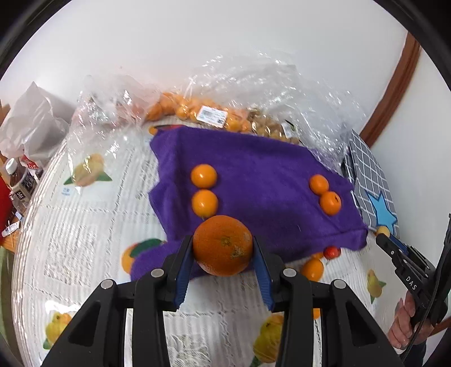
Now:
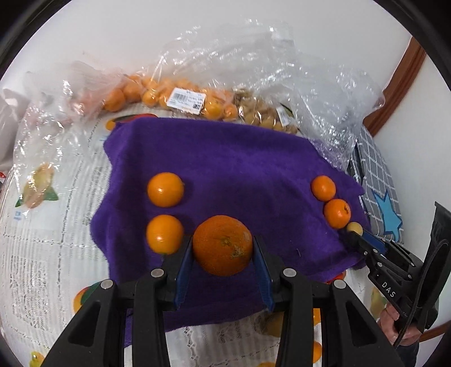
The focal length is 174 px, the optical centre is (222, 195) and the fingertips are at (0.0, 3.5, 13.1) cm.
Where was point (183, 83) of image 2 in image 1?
[209, 102]
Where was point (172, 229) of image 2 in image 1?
[212, 200]
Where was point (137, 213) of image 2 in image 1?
[182, 190]
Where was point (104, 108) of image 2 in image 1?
[145, 116]
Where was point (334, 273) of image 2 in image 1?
[329, 246]
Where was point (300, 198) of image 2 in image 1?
[300, 191]
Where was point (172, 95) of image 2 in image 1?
[201, 111]
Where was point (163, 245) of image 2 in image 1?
[205, 210]
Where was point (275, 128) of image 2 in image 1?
[281, 139]
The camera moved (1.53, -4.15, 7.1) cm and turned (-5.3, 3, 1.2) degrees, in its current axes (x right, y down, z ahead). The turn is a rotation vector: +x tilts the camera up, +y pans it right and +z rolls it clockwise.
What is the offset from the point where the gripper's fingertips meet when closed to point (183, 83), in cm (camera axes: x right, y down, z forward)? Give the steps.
In image 1: (209, 102)
Lens distortion: too large to triangulate
Estimated depth ≈ 24.5 cm
Right of the camera ≈ -6.6 cm
Down from the camera ≈ -19.1 cm
From the fingertips = (right, down, depth) − fingertips = (-6.6, -19.1, 24.5) − (0.0, 3.5, 13.1) = (-6.6, -22.6, 11.4) cm
Is that point where the fingertips would close? no
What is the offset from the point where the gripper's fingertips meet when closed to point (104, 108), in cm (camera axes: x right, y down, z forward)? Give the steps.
In image 1: (145, 116)
Lens distortion: too large to triangulate
Estimated depth ≈ 20.3 cm
Right of the camera ≈ -19.0 cm
Down from the camera ≈ -14.0 cm
From the fingertips = (right, down, depth) − fingertips = (-19.0, -14.0, 20.3) − (0.0, 3.5, 13.1) = (-19.0, -17.5, 7.2) cm
Is that point where the fingertips would close? no
